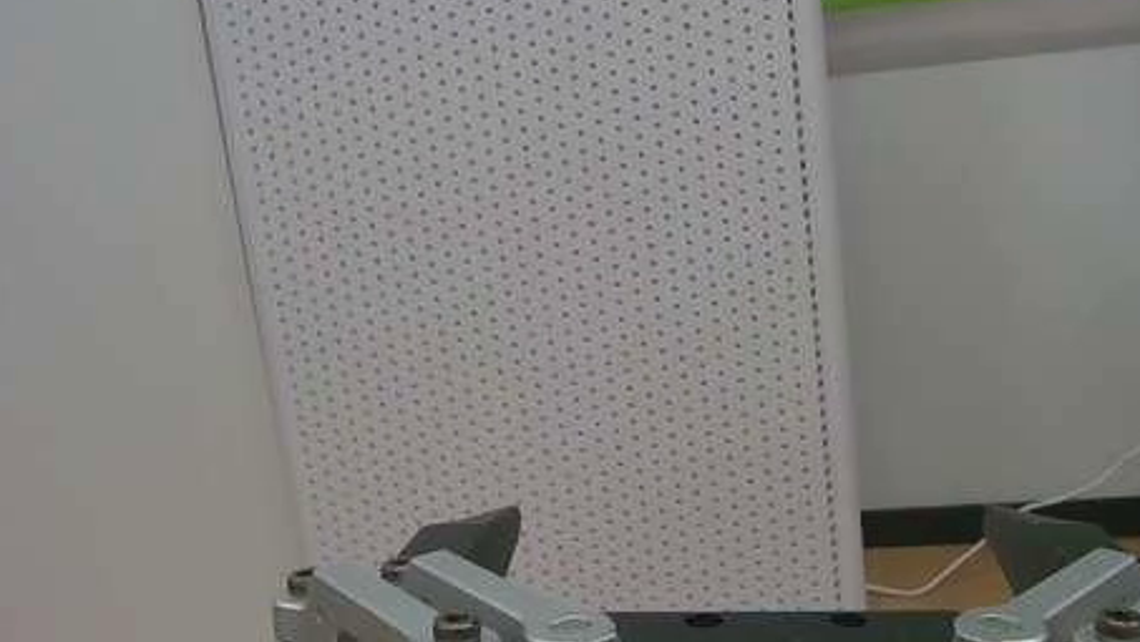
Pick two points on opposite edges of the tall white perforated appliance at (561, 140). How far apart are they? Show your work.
Physical span: about 52.8 cm
Endpoints: (232, 165), (824, 121)
Apparent span = sqrt((824 - 232)^2 + (165 - 121)^2) = 594 px
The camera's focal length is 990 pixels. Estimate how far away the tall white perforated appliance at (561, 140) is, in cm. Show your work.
Distance from the camera = focal length * physical span / apparent span = 990 * 52.8 / 594 = 88.0 cm
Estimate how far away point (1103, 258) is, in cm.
132.9
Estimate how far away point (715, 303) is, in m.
0.860
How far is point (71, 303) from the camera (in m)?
0.969
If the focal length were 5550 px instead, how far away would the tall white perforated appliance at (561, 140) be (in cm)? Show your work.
Distance from the camera = focal length * physical span / apparent span = 5550 * 52.8 / 594 = 493.3 cm
